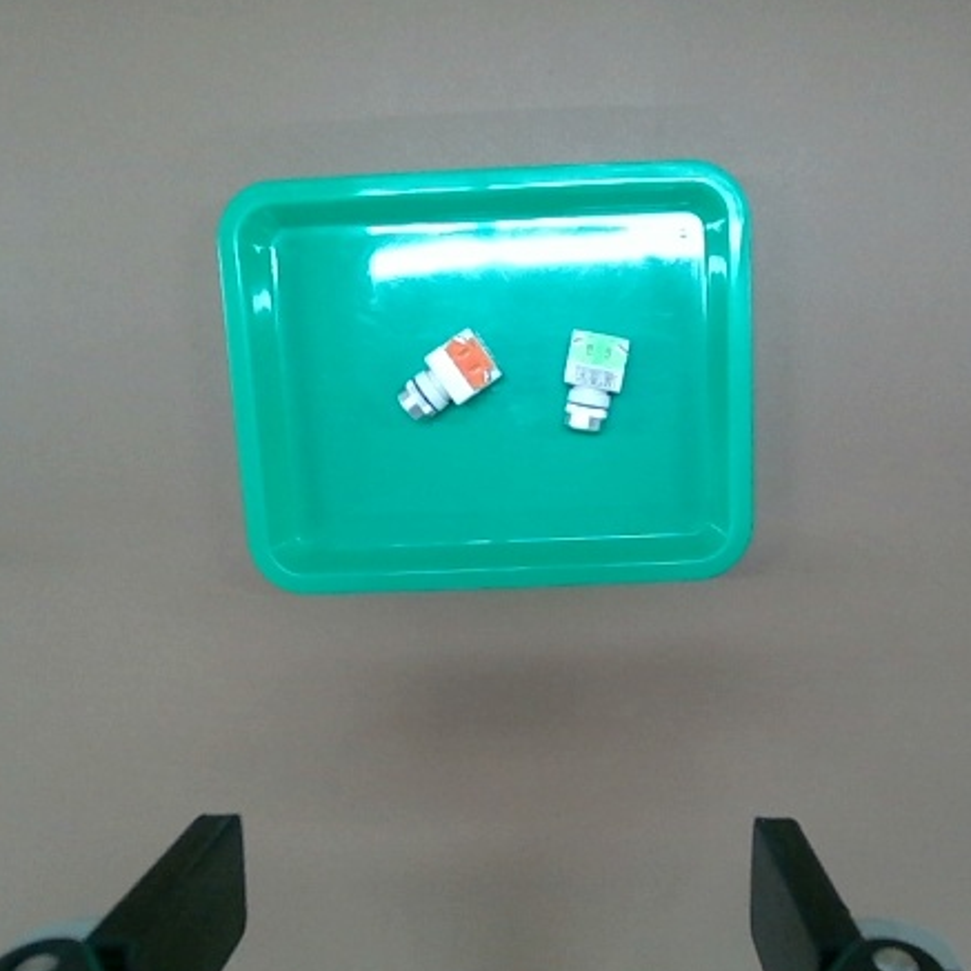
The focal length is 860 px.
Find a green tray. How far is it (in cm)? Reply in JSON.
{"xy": [354, 274], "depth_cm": 56.2}
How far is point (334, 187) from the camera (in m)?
0.531
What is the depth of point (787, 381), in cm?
57.0
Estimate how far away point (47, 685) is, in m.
0.612
